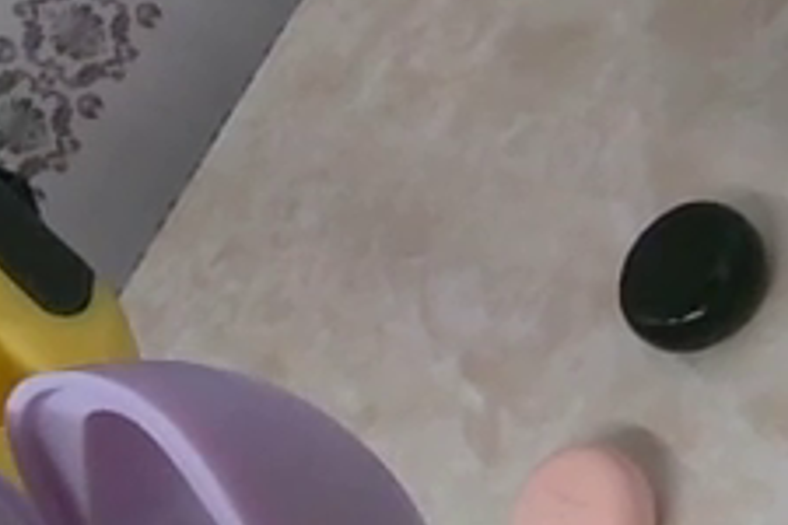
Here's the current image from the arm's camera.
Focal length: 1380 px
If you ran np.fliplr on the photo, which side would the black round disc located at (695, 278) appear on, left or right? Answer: left
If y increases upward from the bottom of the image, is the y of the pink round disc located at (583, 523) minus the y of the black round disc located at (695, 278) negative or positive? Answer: negative
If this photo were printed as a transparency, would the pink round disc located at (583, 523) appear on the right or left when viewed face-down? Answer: left
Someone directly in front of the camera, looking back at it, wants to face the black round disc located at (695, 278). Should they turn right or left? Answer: left
